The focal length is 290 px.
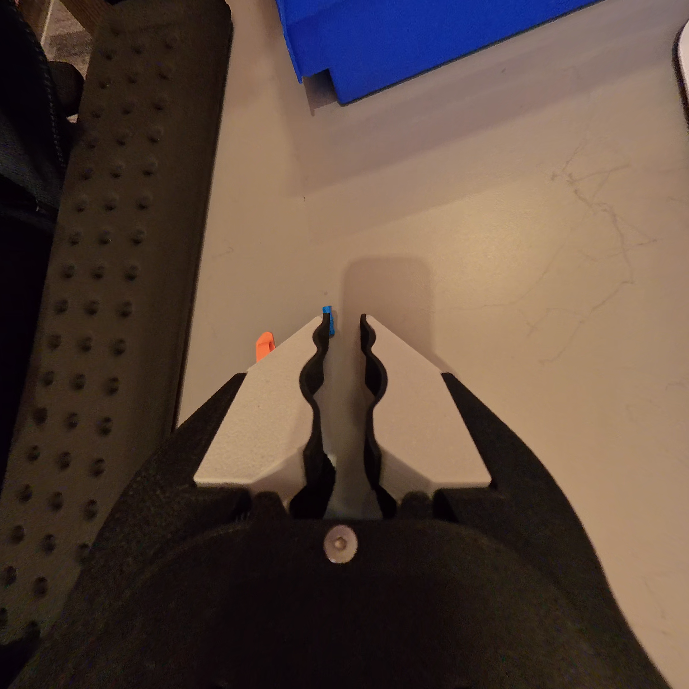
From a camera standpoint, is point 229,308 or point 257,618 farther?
point 229,308

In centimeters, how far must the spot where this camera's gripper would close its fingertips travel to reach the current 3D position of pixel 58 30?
233.6

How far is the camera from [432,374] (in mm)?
94

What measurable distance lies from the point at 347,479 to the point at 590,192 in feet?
0.622

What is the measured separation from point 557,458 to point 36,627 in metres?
0.275

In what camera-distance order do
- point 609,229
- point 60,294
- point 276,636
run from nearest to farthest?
point 276,636 → point 609,229 → point 60,294

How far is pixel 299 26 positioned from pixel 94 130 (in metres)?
0.152

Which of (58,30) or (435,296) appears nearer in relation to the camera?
(435,296)

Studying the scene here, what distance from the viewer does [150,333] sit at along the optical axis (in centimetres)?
16.3

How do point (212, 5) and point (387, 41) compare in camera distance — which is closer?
point (387, 41)

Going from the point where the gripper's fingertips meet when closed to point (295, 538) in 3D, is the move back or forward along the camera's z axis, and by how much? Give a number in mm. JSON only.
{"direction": "back", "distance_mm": 102}

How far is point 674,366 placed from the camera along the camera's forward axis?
12.8cm

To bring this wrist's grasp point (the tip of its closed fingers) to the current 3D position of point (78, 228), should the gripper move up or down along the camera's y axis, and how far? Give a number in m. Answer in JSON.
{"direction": "up", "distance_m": 0.057}

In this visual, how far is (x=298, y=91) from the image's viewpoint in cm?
18.5

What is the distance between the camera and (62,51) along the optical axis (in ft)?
4.386

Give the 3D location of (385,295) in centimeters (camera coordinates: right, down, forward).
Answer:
(2.3, -2.7, 15.8)

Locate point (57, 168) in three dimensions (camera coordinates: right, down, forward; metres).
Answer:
(-0.200, -0.122, 0.201)

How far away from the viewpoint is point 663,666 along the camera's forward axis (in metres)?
0.116

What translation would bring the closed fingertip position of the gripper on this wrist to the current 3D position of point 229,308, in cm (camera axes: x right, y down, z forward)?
(-7.0, -0.7, 2.3)

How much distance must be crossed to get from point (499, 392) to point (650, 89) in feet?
0.554

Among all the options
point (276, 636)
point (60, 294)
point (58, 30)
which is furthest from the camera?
point (58, 30)

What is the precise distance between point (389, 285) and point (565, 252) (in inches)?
3.42

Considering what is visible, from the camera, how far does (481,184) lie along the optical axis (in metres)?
0.155

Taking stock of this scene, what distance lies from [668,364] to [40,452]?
32.3cm

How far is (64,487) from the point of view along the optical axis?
0.157 meters

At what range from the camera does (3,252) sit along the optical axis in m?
0.168

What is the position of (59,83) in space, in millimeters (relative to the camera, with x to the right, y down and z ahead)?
(-364, -333, 369)
